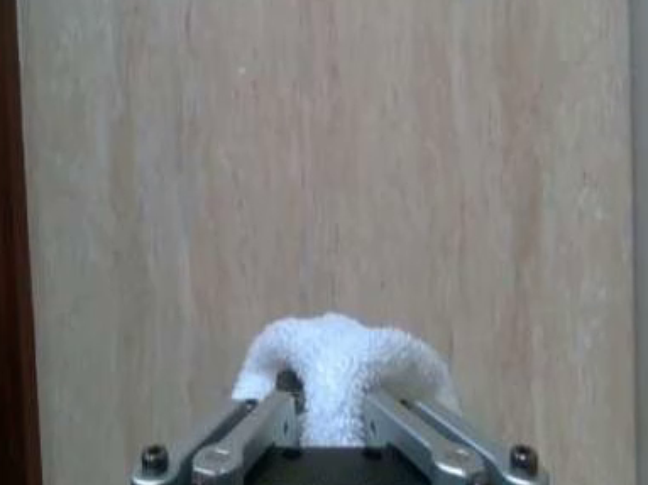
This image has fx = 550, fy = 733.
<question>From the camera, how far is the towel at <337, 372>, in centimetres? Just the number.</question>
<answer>17.3</answer>
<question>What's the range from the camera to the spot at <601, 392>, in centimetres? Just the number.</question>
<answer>46.0</answer>
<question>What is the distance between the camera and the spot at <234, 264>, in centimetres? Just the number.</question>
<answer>46.1</answer>
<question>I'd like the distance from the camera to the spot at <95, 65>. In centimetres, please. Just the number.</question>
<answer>45.2</answer>
